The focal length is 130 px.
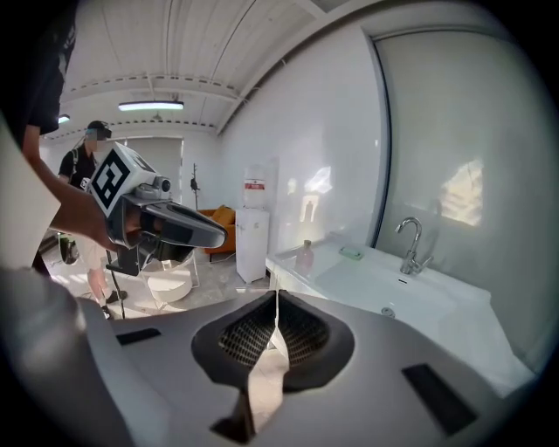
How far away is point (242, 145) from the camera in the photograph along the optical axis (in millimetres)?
2022

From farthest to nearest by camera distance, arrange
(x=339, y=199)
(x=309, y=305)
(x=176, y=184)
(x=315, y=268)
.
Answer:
1. (x=176, y=184)
2. (x=339, y=199)
3. (x=315, y=268)
4. (x=309, y=305)

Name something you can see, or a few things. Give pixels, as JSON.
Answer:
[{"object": "sink", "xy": [401, 293]}]

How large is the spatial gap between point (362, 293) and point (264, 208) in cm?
122.2

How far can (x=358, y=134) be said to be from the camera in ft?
2.075

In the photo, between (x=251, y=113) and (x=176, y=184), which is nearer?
(x=251, y=113)

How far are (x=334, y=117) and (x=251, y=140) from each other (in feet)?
4.567

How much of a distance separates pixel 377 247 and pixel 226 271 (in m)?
1.674

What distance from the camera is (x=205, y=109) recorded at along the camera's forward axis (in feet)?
7.465

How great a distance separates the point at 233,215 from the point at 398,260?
7.170ft

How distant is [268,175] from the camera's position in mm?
1389

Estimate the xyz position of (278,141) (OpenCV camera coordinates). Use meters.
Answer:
(-0.014, -0.860, 1.257)

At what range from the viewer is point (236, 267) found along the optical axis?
1747mm

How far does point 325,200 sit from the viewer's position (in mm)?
883

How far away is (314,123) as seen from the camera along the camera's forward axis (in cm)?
87.7

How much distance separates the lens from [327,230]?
0.881 meters

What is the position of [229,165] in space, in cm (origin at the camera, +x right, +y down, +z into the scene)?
(-109.3, -126.9, 263.8)

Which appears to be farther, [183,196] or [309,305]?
[183,196]
